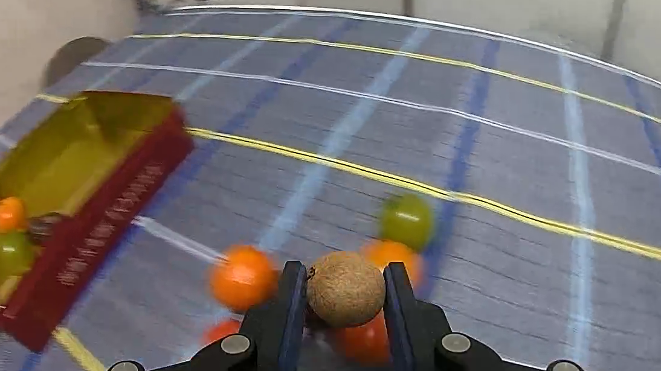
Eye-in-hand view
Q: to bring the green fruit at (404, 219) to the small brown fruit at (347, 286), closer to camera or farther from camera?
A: Closer
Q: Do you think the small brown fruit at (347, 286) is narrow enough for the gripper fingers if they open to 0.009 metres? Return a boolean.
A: False
